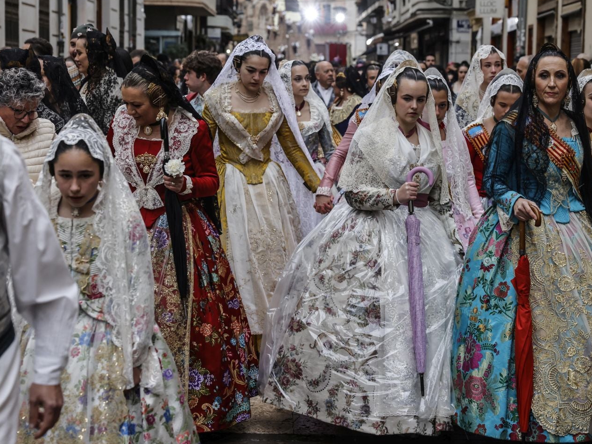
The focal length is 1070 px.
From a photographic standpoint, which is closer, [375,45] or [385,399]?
[385,399]

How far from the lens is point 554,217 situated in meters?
5.51

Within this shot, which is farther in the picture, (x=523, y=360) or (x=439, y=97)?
(x=439, y=97)

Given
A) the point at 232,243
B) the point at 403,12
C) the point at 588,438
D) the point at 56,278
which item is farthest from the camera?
the point at 403,12

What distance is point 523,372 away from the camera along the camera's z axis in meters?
5.38

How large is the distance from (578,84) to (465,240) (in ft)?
3.99

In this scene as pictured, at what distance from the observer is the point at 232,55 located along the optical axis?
7.42 m

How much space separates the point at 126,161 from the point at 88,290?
5.24ft

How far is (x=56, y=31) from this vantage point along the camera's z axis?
19760mm

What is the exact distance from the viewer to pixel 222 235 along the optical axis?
702cm

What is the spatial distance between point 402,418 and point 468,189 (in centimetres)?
144

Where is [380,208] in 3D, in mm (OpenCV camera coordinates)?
(461, -74, 5826)

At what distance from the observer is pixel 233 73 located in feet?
24.5

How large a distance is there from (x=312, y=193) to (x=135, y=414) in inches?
162

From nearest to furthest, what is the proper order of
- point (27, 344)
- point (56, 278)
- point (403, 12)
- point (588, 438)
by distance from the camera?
point (56, 278)
point (27, 344)
point (588, 438)
point (403, 12)

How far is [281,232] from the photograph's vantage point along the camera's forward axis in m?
7.37

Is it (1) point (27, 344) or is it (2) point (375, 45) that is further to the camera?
(2) point (375, 45)

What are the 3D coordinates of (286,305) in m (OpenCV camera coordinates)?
(-0.05, 0.47, 6.05)

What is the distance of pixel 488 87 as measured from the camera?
320 inches

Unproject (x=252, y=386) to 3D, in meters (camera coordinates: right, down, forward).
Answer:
(-0.24, 0.94, 6.11)

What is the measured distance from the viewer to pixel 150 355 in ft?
14.0

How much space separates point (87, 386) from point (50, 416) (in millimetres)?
905

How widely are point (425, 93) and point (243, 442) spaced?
2.18 metres
